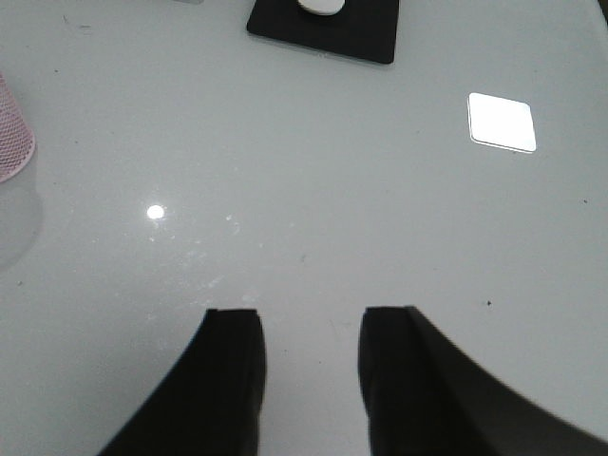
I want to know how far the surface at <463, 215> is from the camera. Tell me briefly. Looks like 41.2cm.
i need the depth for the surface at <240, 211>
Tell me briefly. Roughly 38.2cm from the viewpoint.
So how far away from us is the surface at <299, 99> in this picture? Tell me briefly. 46.1cm.
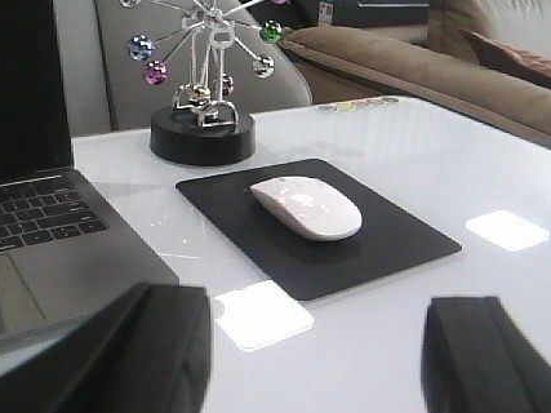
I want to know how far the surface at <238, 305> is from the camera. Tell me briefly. Looks like 42.1cm.
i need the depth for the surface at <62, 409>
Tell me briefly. Roughly 7.7cm from the viewpoint.
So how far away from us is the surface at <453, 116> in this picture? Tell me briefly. 83.3cm.
